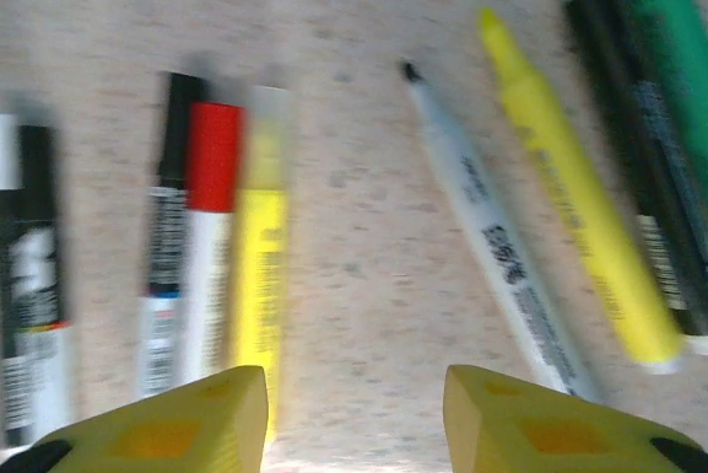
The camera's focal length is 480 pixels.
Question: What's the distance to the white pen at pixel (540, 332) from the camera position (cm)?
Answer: 15.3cm

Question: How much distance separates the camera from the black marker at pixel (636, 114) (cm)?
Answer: 13.8cm

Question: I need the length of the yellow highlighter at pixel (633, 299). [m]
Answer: 0.126m

